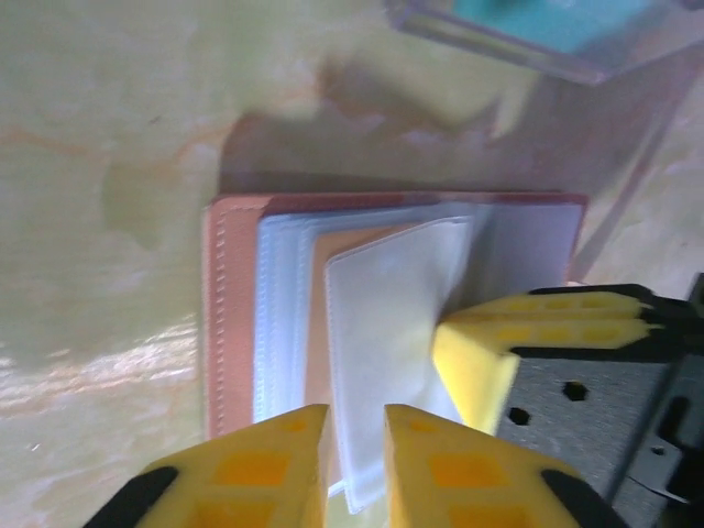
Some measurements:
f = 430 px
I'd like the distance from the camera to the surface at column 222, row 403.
12.2 cm
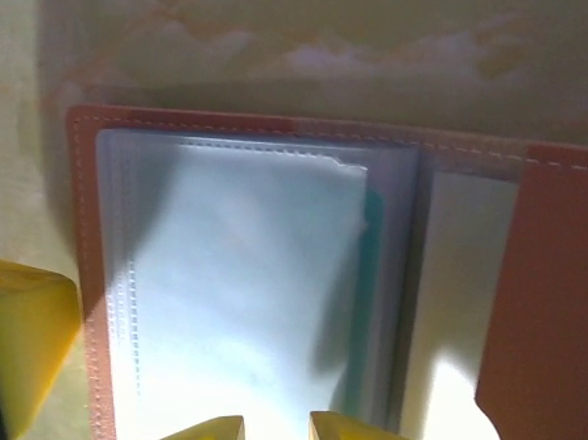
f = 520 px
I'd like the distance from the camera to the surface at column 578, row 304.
8.1 cm
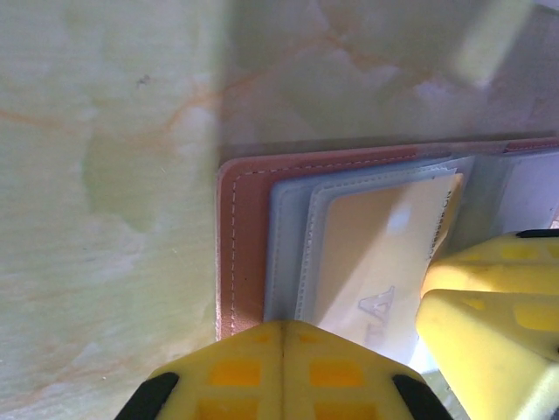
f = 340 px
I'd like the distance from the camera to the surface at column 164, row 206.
7.1 cm
